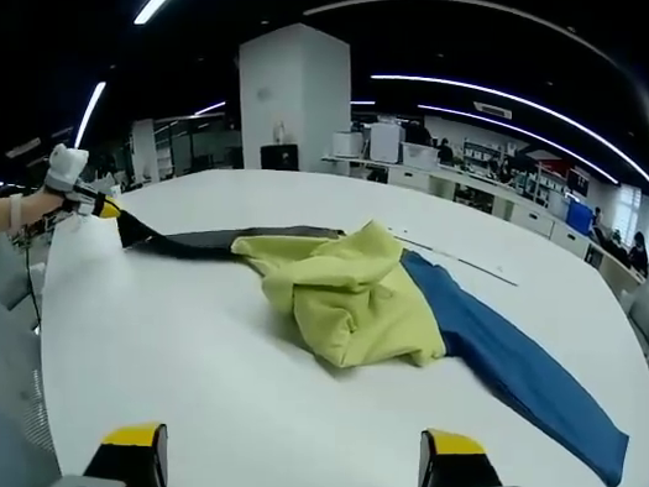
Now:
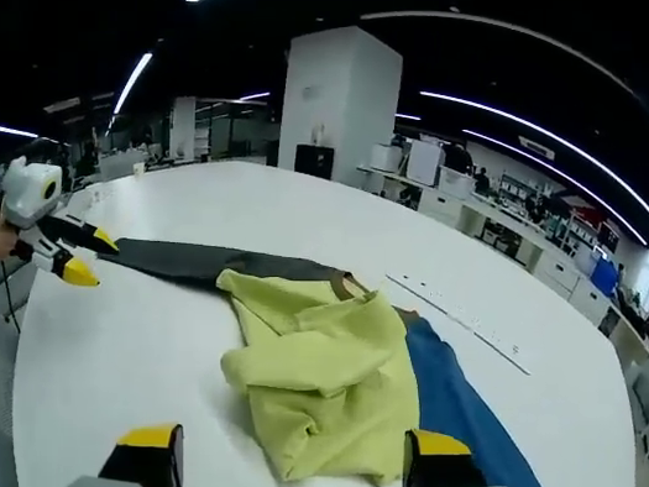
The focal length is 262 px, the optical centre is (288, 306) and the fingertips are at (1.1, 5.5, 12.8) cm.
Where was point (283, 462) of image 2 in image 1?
[335, 352]
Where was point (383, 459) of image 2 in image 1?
[415, 337]
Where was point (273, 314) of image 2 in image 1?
[288, 260]
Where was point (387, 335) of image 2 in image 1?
[388, 249]
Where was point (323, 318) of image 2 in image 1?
[332, 248]
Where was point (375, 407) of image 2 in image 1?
[391, 308]
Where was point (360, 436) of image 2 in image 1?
[387, 328]
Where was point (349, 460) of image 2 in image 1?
[385, 346]
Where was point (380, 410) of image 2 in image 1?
[398, 309]
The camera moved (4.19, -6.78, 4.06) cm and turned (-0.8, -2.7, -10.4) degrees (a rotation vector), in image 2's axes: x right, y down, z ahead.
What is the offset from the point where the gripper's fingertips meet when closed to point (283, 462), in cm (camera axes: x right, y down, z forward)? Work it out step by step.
Same point in image 1: (335, 352)
Lens distortion: too large to triangulate
Estimated depth ≈ 15.8 cm
Right of the camera ≈ -0.3 cm
Down from the camera ≈ 10.8 cm
Offset = (right, down, depth) − fingertips = (-0.3, 10.8, 15.8) − (1.1, 5.5, 12.8) = (-1.4, 5.3, 3.0) cm
Between the fingers? no
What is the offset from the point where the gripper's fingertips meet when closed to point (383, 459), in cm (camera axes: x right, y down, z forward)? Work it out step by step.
Same point in image 1: (415, 337)
Lens distortion: too large to triangulate
Estimated depth ≈ 16.1 cm
Right of the camera ≈ 7.1 cm
Down from the camera ≈ 11.3 cm
Offset = (right, down, depth) − fingertips = (7.1, 11.3, 16.1) − (1.1, 5.5, 12.8) = (6.0, 5.8, 3.3) cm
Between the fingers? no
